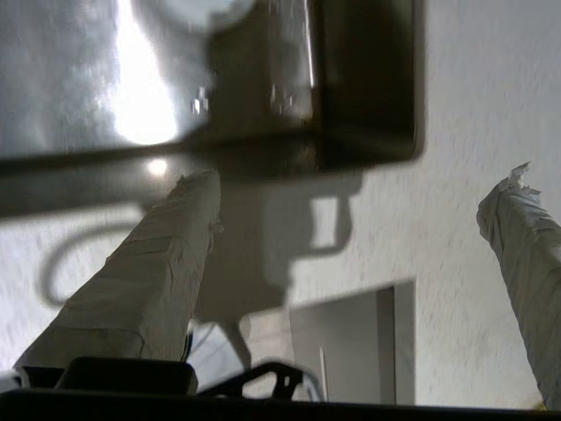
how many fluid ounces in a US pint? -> There are 16 US fluid ounces in a US pint.
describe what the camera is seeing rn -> Two tape-wrapped gripper fingers are over a pale counter with a metal sink at the top and shadows falling across the surface.
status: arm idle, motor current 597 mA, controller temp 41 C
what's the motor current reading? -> 597 mA
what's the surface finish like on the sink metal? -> Shiny, with bright glare spots
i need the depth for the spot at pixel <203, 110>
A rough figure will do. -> 453 mm.
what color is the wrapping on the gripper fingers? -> Off-white
